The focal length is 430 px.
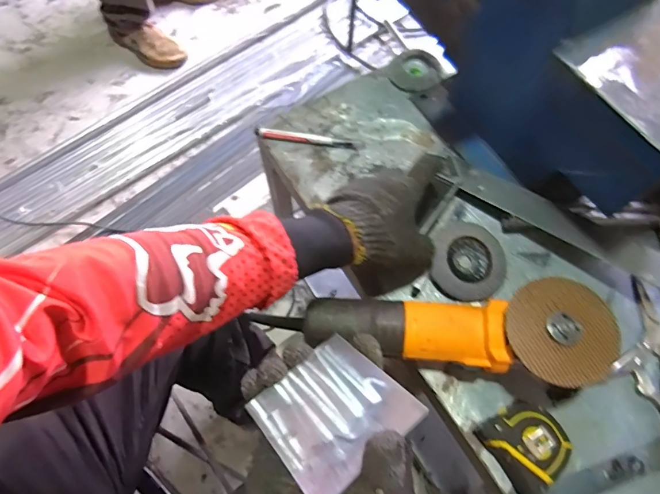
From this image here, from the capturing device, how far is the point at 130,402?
0.474 m

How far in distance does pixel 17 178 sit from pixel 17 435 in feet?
3.133

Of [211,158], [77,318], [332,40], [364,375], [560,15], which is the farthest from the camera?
[332,40]

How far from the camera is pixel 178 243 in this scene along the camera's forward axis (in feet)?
1.029

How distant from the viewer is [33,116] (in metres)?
1.221

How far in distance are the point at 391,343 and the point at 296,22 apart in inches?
48.57

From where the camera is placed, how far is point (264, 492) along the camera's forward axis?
0.320 meters

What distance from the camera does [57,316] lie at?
0.845 ft

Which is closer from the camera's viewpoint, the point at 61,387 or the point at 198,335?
the point at 61,387

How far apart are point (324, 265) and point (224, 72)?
1.078 meters

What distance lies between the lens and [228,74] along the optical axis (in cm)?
127.4

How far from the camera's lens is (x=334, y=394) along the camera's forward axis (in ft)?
1.119

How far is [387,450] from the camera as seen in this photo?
27.3 centimetres

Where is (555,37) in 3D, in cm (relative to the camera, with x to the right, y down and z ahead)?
(21.3, -19.9, 40.5)

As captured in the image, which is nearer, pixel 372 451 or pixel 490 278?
pixel 372 451

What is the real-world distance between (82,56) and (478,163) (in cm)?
132.5

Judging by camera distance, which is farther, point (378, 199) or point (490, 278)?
point (490, 278)

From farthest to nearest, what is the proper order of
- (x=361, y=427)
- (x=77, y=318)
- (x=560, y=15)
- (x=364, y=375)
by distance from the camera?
(x=560, y=15)
(x=364, y=375)
(x=361, y=427)
(x=77, y=318)

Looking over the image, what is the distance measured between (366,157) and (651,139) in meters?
0.308

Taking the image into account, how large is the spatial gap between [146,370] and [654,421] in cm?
55.2

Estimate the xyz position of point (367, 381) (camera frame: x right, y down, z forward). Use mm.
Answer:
(29, 107, 341)

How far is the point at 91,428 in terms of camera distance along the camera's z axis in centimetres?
45.1

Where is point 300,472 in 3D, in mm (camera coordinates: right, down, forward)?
(-21, 156, 297)
